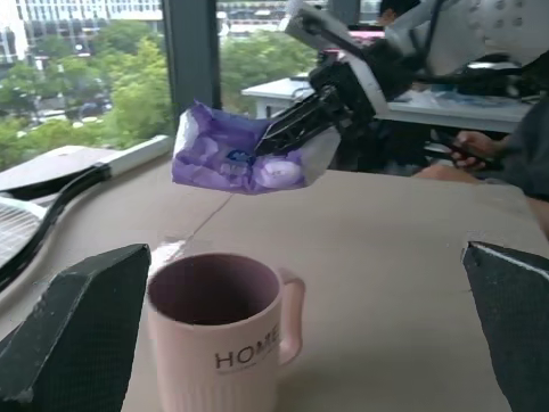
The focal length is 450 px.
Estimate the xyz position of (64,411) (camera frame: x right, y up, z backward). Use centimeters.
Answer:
(-3.0, -2.9, -6.1)

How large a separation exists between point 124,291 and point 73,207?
1.890 feet

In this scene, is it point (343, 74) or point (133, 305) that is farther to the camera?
point (343, 74)

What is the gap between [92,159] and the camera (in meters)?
0.761

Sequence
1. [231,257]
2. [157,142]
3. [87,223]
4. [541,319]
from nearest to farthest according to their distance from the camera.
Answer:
[541,319], [231,257], [87,223], [157,142]

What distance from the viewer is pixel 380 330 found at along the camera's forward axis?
1.177 ft

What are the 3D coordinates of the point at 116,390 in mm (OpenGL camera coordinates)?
(-27, -32, -75)

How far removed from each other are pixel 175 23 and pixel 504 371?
1.185 meters

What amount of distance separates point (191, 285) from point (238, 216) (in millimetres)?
270

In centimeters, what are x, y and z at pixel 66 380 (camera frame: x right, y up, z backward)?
(-3.0, -2.5, -6.2)

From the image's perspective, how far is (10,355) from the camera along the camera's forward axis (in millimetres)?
60

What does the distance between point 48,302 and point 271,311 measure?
18.7 centimetres

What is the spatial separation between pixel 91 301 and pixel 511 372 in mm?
77

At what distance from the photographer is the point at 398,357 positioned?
0.335 metres

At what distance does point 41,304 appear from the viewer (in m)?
0.069

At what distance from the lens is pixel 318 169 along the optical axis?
352 millimetres

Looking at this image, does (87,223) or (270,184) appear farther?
(87,223)

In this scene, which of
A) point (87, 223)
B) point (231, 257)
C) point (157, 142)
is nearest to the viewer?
point (231, 257)

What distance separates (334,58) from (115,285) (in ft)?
1.003

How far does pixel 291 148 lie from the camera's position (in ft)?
1.147

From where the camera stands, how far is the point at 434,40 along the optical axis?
1.089ft

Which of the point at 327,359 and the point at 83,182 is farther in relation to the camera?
the point at 83,182

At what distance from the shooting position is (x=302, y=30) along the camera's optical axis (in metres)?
0.345
